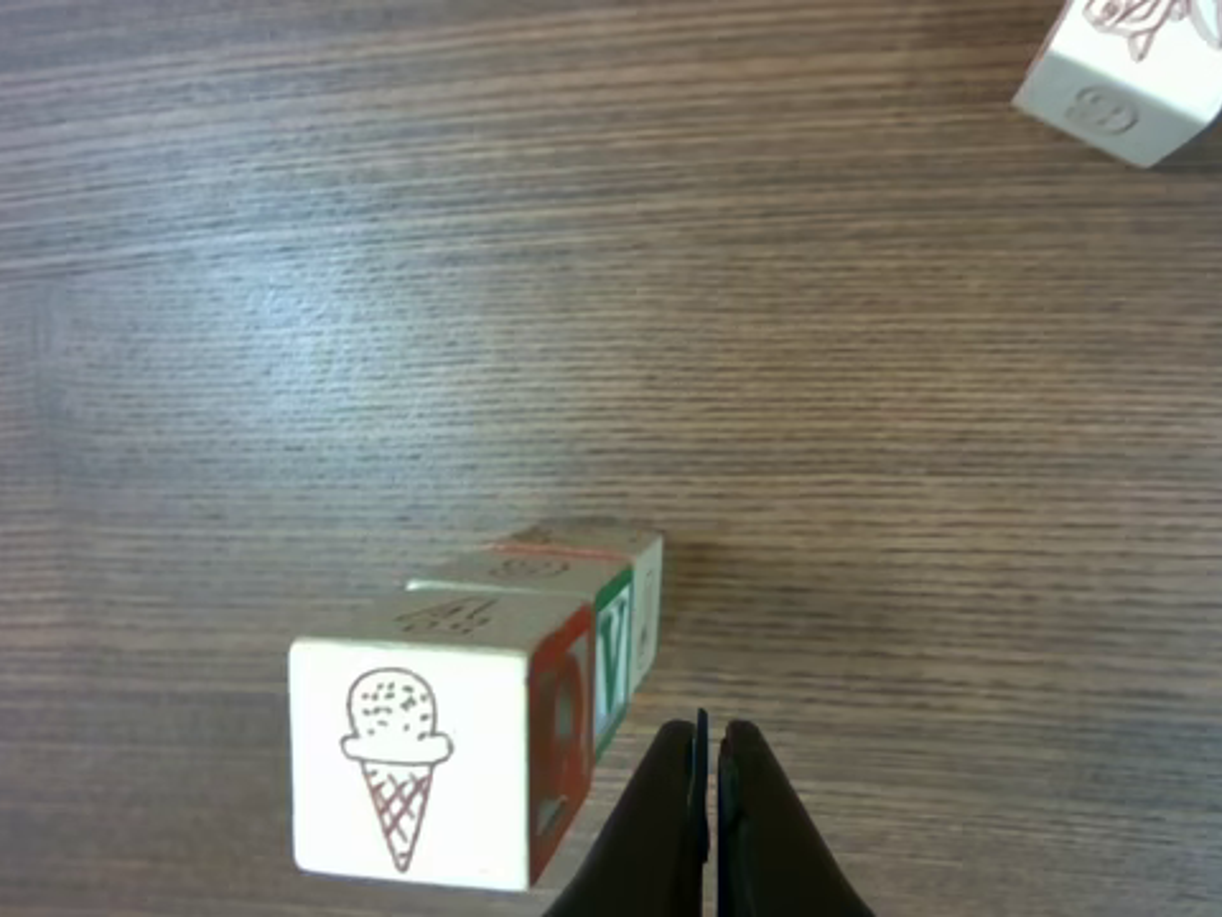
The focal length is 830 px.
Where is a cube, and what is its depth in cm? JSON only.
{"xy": [439, 689], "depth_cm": 9.5}
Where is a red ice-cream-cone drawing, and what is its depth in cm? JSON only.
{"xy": [393, 742], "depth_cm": 9.7}
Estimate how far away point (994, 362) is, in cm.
17.3
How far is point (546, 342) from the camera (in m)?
0.184
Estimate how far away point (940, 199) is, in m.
0.172
